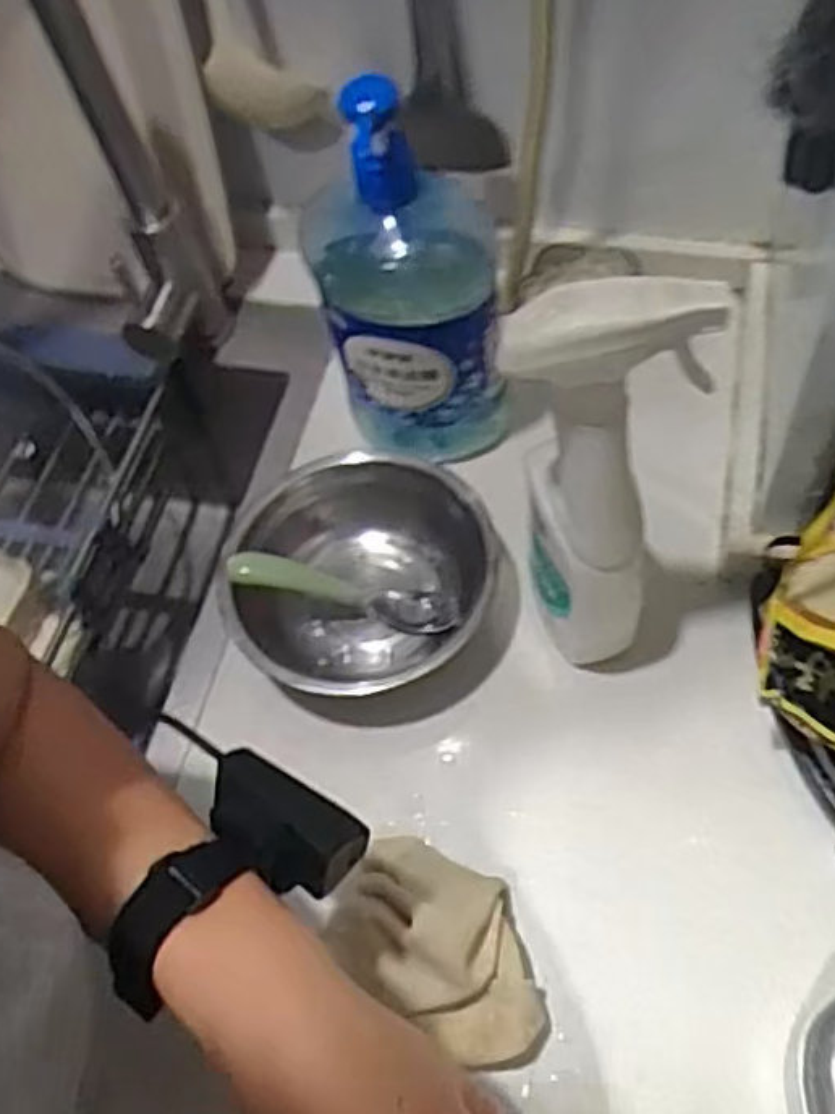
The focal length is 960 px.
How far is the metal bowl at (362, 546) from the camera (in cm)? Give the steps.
Edges: (222, 577), (498, 577)
Physical span ≈ 17.5 cm
Apparent span = 498 - 222 = 276 px
Distance from the camera = focal length · physical span / apparent span = 960 · 17.5 / 276 = 60.9 cm
